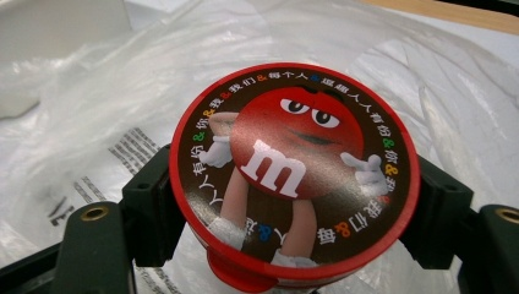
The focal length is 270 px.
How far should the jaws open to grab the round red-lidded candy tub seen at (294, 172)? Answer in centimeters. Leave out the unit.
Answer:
6.7
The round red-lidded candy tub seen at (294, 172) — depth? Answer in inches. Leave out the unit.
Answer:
2.8
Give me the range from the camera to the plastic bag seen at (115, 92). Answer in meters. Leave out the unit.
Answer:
0.184
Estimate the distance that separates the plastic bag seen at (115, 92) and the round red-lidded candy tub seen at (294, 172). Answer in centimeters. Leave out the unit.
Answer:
16.4
